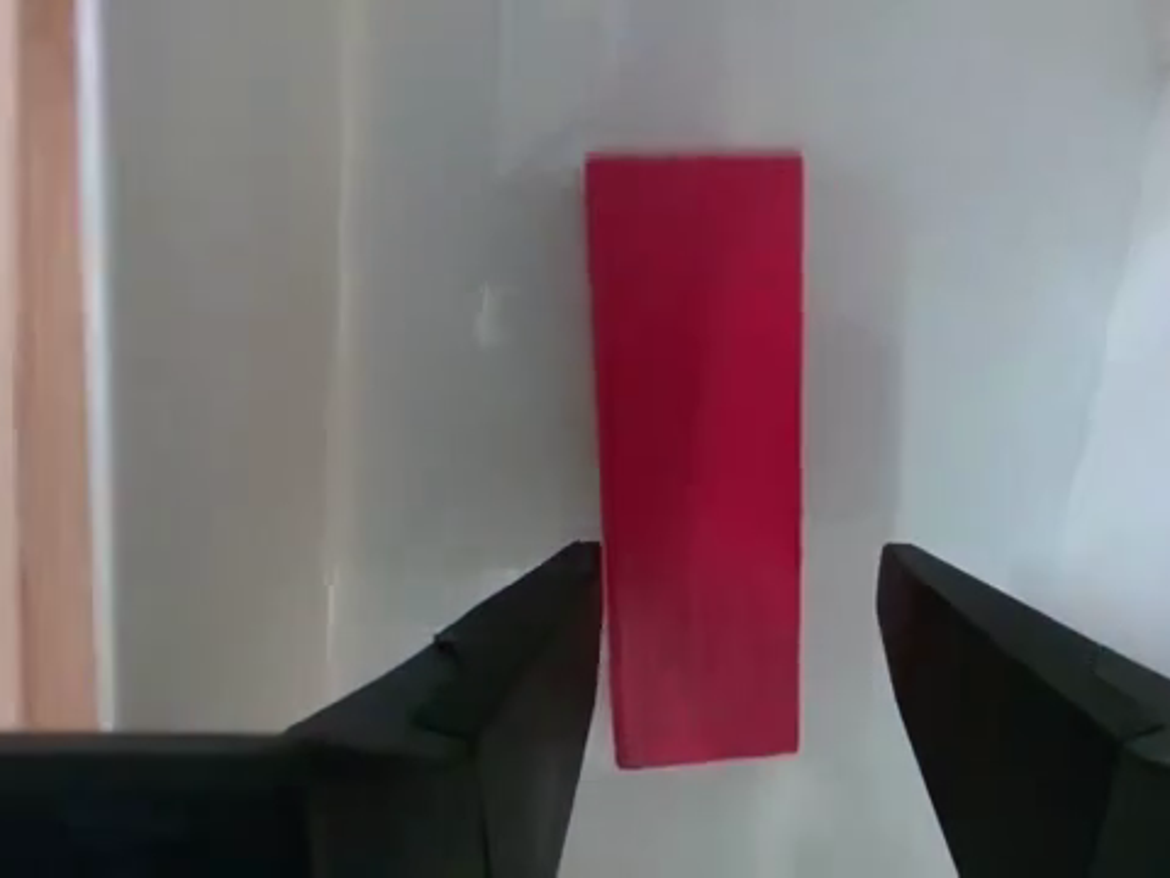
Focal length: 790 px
**How far should the jaws open to grab the smooth red block seen at (691, 215)? Reply in plain English.**
About 2.8 cm across.

**Compute the real length of the smooth red block seen at (691, 215). Reply in plain English.**
Around 8.4 cm long.

**How much distance separates the camera from the smooth red block seen at (691, 215)? Reply in plain English.**
That's 10.3 cm.

